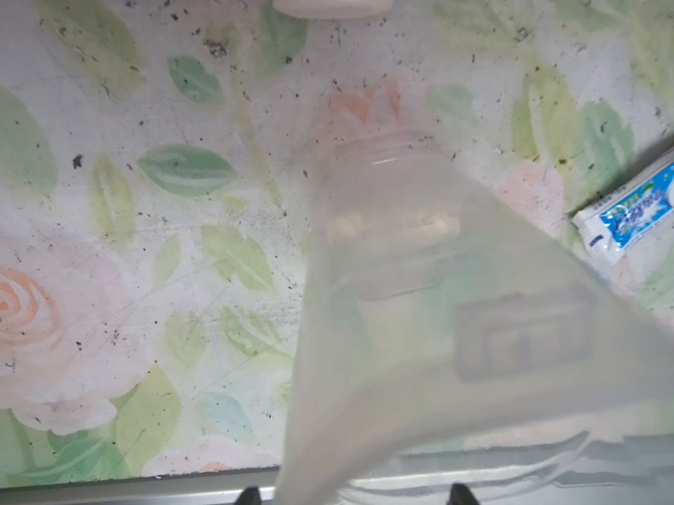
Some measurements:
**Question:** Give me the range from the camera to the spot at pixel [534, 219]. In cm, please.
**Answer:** Roughly 18.4 cm.

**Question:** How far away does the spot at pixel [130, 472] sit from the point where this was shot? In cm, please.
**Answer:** Roughly 22.6 cm.

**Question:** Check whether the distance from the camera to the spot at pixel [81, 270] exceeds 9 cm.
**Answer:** Yes.

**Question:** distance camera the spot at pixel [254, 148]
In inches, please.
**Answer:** 6.9 in or so.

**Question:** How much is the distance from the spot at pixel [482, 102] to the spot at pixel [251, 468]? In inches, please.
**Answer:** I'd say 8.0 in.

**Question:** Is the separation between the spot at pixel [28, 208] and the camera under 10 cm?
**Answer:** No.

